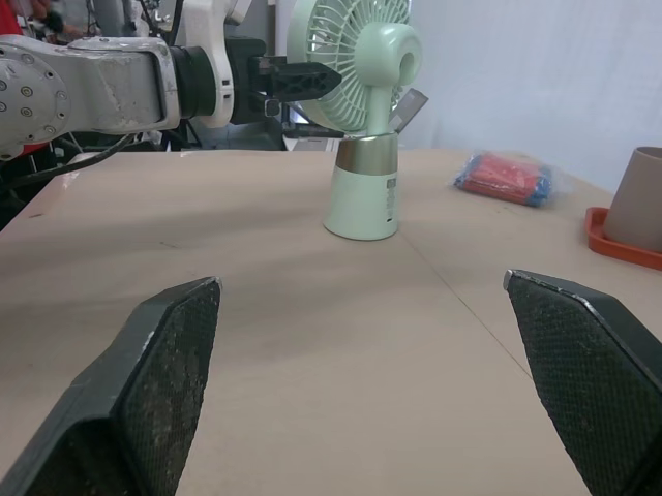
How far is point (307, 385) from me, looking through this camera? 24.3 cm.
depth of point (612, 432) 6.5 cm.
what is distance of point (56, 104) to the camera 23.6 cm.
